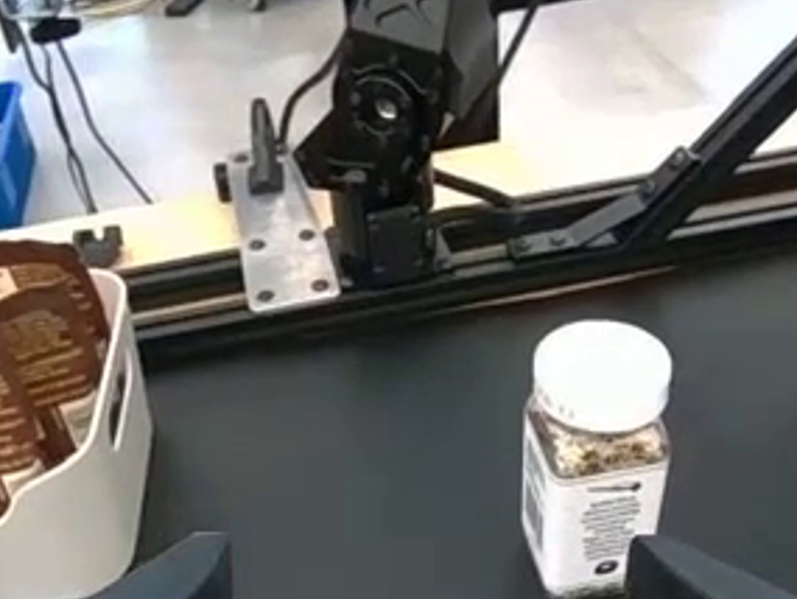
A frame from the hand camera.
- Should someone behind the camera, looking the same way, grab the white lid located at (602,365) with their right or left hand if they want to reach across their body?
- Left.
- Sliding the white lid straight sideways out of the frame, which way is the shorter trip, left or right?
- Right.
